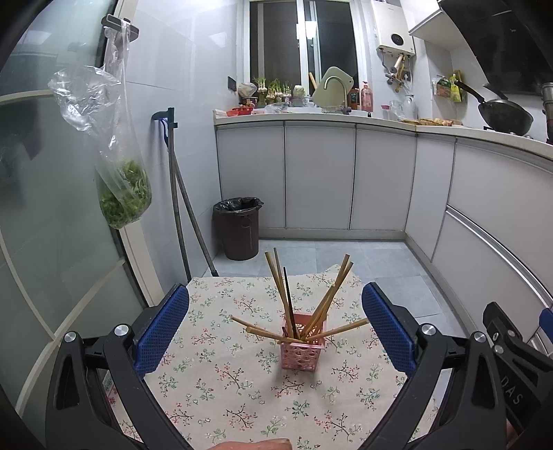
Now determine: the dark bin seen at x=238, y=227 or the small pink lattice holder seen at x=302, y=350, which is farther from the camera?
=> The dark bin, by depth.
camera to the point at x=394, y=212 distance pls
No need to be exact.
=> Approximately 122 centimetres.
Looking at this photo, would you say the floral tablecloth seen at x=227, y=387 is nearer to the camera than the point at x=365, y=208?
=> Yes
is the point at x=368, y=380 further away than 17 centimetres from cam
=> Yes
The point at x=402, y=261 vs the point at x=438, y=314: is the first one nearer the camera?
=> No
